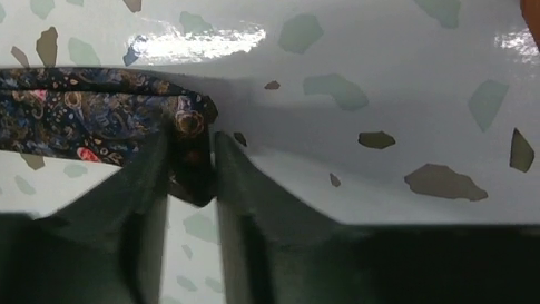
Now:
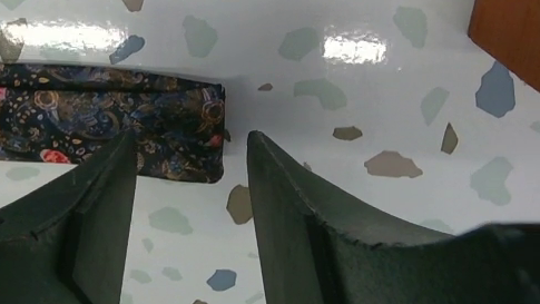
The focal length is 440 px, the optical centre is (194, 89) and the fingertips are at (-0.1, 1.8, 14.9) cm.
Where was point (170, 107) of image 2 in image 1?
[156, 111]
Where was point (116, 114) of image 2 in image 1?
[121, 115]
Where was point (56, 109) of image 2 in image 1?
[81, 109]
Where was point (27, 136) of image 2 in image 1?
[64, 134]
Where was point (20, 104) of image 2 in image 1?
[55, 104]
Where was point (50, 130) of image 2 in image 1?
[80, 129]
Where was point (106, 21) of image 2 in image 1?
[114, 24]
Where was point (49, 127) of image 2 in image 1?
[79, 126]
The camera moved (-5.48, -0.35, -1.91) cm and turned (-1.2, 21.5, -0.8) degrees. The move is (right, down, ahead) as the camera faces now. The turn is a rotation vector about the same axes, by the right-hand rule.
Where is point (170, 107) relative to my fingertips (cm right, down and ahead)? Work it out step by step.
In image 1: (156, 111)
Lens distortion: small
Without the rotation = (156, 111) rotated by (1.2, -21.5, 0.8) degrees = (-25, 102)
Shift in x = -25 - 170 = -195 px
Pixels from centre = -25 - 194 = -219 px
Depth = (focal length × move right - pixels from centre × move ahead) / shift = (440 × (-5.48) - (-219) × (-1.91)) / (-195) = (-2411.2 - 418.29) / (-195) = -2829.49 / (-195) = 14.5 cm
Right of the camera = (x - centre x) × depth / focal length = (170 - 194) × 14.5 / 440 = -0.8 cm
Down from the camera = (y - centre y) × depth / focal length = (107 - 89) × 14.5 / 440 = 0.6 cm
Offset = (right, down, depth) - fingertips = (-0.8, 0.6, 14.5) - (-0.1, 1.8, 14.9) = (-0.7, -1.2, -0.4) cm
Between the fingers? maybe
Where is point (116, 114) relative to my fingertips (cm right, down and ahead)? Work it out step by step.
In image 1: (121, 115)
Lens distortion: small
Without the rotation = (121, 115) rotated by (1.2, -21.5, 0.8) degrees = (-70, 106)
Shift in x = -70 - 116 = -186 px
Pixels from centre = -70 - 194 = -264 px
Depth = (focal length × move right - pixels from centre × move ahead) / shift = (440 × (-5.48) - (-264) × (-1.91)) / (-186) = (-2411.2 - 504.24) / (-186) = -2915.44 / (-186) = 15.7 cm
Right of the camera = (x - centre x) × depth / focal length = (116 - 194) × 15.7 / 440 = -2.8 cm
Down from the camera = (y - centre y) × depth / focal length = (114 - 89) × 15.7 / 440 = 0.9 cm
Offset = (right, down, depth) - fingertips = (-2.8, 0.9, 15.7) - (-0.1, 1.8, 14.9) = (-2.7, -0.9, 0.8) cm
Between the fingers? maybe
